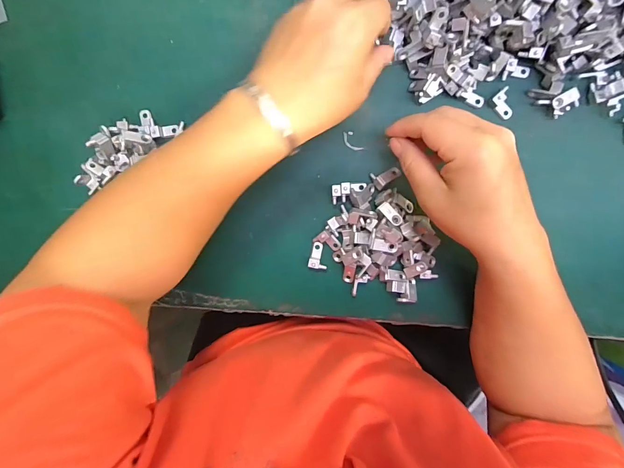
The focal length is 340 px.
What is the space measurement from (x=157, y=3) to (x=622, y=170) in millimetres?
427

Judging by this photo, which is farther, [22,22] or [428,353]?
[428,353]

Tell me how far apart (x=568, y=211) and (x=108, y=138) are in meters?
0.41

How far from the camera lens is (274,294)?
325 millimetres

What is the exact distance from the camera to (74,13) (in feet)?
0.96

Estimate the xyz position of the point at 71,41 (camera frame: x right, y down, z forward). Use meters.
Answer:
(-0.209, -0.167, 0.297)

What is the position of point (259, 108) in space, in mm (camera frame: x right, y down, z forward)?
(-32, -76, 207)

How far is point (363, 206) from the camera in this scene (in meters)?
0.30

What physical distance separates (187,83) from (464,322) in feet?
1.10

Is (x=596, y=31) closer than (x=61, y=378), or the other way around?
(x=61, y=378)

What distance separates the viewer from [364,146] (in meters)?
0.30

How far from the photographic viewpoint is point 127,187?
0.714 ft

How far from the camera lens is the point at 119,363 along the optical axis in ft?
0.61

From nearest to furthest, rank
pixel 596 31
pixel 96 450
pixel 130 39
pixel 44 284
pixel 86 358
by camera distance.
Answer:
pixel 96 450 → pixel 86 358 → pixel 44 284 → pixel 596 31 → pixel 130 39

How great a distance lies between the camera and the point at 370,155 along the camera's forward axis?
303mm

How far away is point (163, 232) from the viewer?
21.3 cm

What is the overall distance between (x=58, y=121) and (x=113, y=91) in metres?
0.06

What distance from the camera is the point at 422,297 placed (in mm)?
318

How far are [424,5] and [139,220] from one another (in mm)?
253

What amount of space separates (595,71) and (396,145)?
0.18m

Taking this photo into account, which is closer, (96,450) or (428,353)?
(96,450)

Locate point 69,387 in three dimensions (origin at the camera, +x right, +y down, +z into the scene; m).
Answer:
(-0.113, 0.071, 0.159)

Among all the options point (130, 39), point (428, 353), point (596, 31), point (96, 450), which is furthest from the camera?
point (428, 353)
